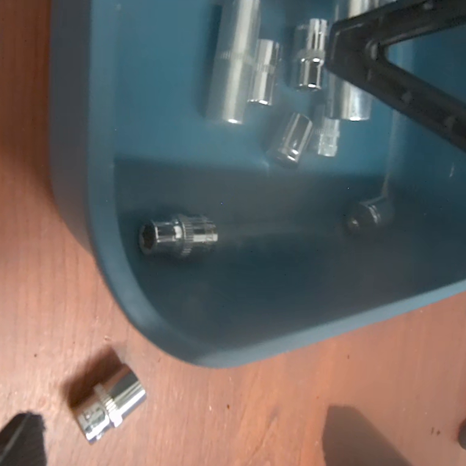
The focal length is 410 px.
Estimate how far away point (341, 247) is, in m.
0.217
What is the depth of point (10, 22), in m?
0.129
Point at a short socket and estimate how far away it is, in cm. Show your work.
Pixel: (113, 399)
Edges: (95, 386), (123, 423)
Apparent size = √((123 - 95)² + (423 - 386)²) = 46 px
Real size ≈ 1.6 cm
Depth = focal length · real size / apparent size = 410 · 1.6 / 46 = 14.3 cm
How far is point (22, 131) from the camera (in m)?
0.135
